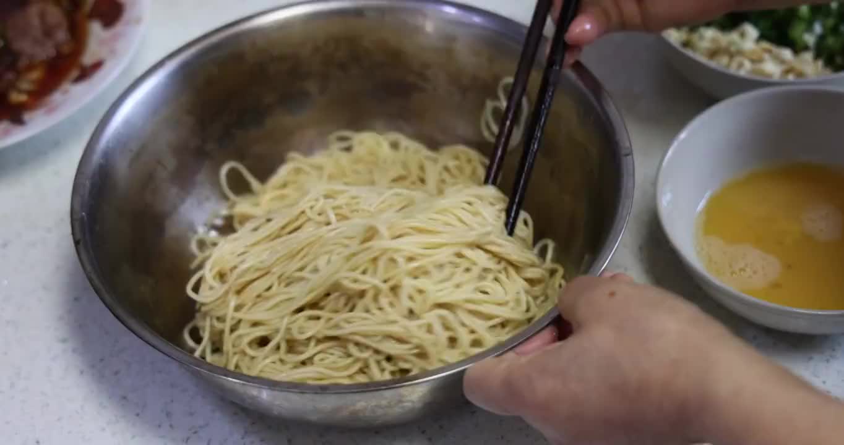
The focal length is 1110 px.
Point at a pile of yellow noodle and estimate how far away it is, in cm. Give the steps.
Position in the image: (366, 266)
Edges: (189, 288), (551, 243)
Size in pixels = √((551 - 189)² + (288 - 243)²) = 365 px
Actual size ≈ 18.0 cm
Distance = focal length · actual size / size in pixels = 1110 · 18.0 / 365 = 54.7 cm
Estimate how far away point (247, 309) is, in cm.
55.2
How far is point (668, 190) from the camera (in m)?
0.546
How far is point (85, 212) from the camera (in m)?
0.516
